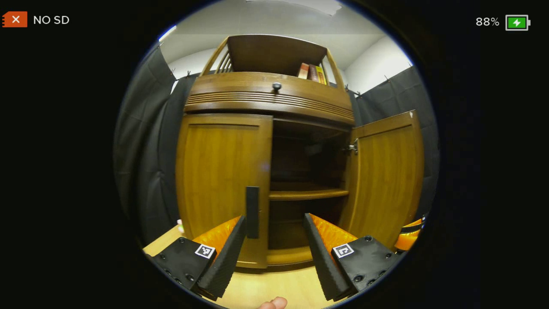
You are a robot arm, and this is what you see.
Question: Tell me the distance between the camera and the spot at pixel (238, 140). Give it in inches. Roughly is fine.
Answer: About 13 inches.

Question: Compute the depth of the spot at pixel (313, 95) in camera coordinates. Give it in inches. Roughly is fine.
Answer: About 14 inches.

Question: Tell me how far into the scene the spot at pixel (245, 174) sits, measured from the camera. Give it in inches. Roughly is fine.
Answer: About 13 inches.

